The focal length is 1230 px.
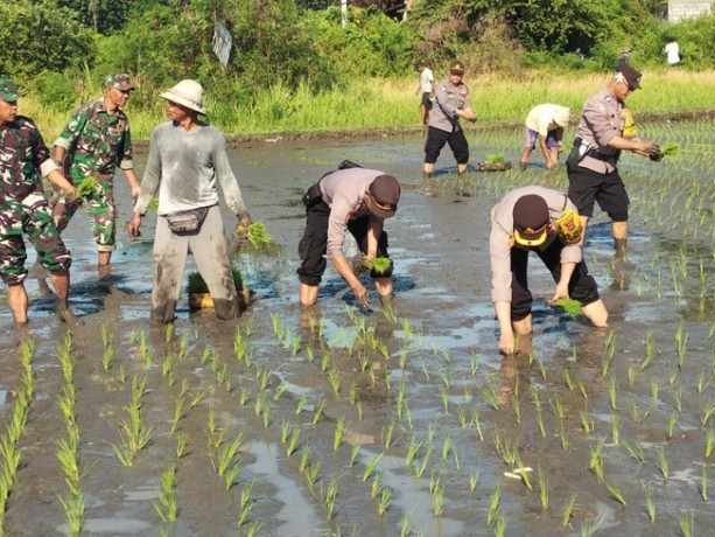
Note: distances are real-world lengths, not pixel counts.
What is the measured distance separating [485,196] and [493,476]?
9.30 m

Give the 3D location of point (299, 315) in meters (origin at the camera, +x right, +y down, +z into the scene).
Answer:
(-0.42, 0.34, 8.77)

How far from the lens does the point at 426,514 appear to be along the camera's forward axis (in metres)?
5.08

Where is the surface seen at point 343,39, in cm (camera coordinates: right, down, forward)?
(-40, -661, 3550)

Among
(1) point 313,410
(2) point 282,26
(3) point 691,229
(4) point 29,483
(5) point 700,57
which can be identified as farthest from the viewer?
(5) point 700,57

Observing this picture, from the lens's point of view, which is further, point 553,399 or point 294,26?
point 294,26

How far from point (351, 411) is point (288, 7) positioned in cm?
2084

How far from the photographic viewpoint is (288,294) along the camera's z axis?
31.1 feet

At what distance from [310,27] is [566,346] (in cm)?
2183

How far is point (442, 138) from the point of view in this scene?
16.2 metres

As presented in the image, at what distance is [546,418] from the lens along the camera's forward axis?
625cm

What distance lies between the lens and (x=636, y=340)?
773 cm

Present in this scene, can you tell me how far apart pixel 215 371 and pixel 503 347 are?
1693 mm

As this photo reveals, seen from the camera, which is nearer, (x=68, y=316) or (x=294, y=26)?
(x=68, y=316)

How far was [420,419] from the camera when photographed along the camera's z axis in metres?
6.33

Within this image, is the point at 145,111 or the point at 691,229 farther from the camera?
the point at 145,111

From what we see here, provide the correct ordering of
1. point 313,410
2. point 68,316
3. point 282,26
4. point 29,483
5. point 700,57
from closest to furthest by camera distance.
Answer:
1. point 29,483
2. point 313,410
3. point 68,316
4. point 282,26
5. point 700,57

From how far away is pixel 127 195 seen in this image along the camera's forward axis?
15479 mm

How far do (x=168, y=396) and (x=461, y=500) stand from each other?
2201 mm

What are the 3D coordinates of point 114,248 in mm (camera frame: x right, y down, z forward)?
(-2091, -176, 10560)

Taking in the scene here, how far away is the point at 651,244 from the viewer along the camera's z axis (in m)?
11.1

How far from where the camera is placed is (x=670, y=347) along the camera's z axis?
7546mm

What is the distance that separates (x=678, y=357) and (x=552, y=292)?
1.96 m
